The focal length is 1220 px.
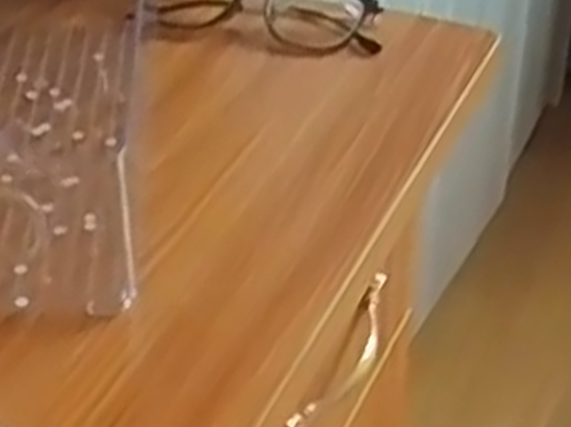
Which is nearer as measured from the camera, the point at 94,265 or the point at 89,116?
the point at 94,265

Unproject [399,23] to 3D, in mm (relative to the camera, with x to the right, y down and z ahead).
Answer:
(63, -105, 679)

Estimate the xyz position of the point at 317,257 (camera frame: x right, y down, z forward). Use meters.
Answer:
(0.016, 0.022, 0.593)

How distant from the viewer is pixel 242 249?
570 mm

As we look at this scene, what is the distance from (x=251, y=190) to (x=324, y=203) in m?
0.043

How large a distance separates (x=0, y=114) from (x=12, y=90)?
0.069 ft

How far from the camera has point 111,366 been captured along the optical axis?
1.555 feet

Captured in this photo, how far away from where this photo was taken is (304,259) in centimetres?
58.7

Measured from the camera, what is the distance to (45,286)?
1.626ft

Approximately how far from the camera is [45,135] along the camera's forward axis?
59.7cm

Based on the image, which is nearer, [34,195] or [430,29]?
[34,195]

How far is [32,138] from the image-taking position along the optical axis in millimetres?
593

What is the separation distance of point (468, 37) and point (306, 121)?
0.340 ft

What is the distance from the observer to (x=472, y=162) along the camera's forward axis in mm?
1593

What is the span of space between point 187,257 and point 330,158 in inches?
4.97

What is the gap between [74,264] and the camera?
1.663 feet

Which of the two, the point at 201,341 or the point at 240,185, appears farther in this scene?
the point at 240,185

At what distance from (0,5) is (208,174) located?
0.573 feet

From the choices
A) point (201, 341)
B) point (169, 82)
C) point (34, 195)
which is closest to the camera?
point (201, 341)

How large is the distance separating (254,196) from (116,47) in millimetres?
123

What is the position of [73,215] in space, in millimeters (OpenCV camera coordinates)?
(-93, 1, 535)

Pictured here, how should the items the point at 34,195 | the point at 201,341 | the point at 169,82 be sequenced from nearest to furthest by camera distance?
the point at 201,341, the point at 34,195, the point at 169,82

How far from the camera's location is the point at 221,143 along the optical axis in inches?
24.33
